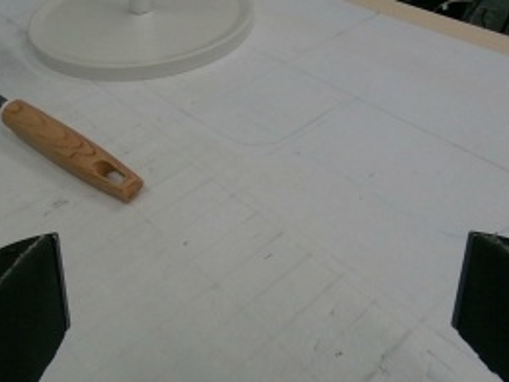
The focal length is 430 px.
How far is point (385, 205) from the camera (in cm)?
23.5
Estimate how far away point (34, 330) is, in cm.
8.0
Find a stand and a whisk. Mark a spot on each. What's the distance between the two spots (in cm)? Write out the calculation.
Stand: pixel (143, 39), depth ≈ 36.0 cm
Whisk: pixel (10, 108), depth ≈ 28.2 cm
Gap in the image plane ≈ 11.1 cm
Depth gap = 36.0 - 28.2 = 7.8 cm
Straight-line distance = √(gap in the image plane² + depth gap²) = √(11.1² + 7.8²) = 13.6 cm
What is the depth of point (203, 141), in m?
0.282
